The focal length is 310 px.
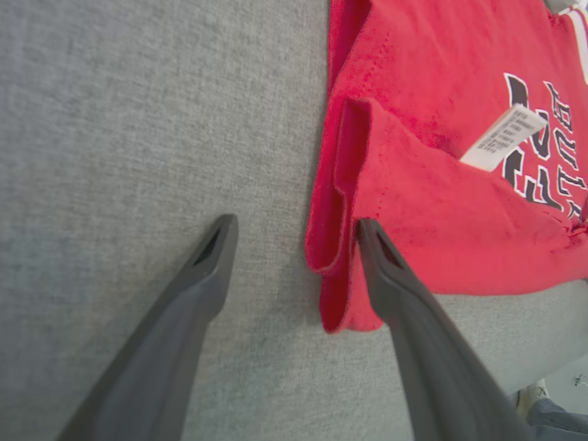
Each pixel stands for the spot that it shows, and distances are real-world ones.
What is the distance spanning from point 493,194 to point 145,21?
16.8 centimetres

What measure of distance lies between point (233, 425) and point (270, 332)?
33 millimetres

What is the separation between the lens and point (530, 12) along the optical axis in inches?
9.30

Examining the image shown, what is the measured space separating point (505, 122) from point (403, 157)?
44 mm

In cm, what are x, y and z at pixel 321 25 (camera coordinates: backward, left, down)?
(-11.4, -1.0, -7.4)

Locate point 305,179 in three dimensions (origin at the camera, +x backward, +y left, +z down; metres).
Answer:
(-0.110, -0.004, -0.015)

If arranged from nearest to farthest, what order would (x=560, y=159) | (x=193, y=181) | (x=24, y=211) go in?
(x=24, y=211) → (x=193, y=181) → (x=560, y=159)

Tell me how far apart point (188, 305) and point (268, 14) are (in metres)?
0.096

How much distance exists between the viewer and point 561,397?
3.618 feet

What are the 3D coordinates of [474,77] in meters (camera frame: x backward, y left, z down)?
(-0.174, -0.104, -0.082)

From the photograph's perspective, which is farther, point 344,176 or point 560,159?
point 560,159

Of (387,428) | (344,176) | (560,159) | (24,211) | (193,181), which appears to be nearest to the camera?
(24,211)

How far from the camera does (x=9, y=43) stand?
0.211 feet

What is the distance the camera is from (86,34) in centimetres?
7.3

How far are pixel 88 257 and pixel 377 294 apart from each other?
75mm

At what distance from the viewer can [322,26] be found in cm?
11.4

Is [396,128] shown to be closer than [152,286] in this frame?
No

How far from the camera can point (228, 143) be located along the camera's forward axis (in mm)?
94

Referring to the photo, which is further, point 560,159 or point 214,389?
point 560,159

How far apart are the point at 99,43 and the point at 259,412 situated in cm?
12.3

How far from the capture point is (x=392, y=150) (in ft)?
0.406

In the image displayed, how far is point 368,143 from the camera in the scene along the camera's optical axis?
0.113 m

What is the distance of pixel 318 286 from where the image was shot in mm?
117
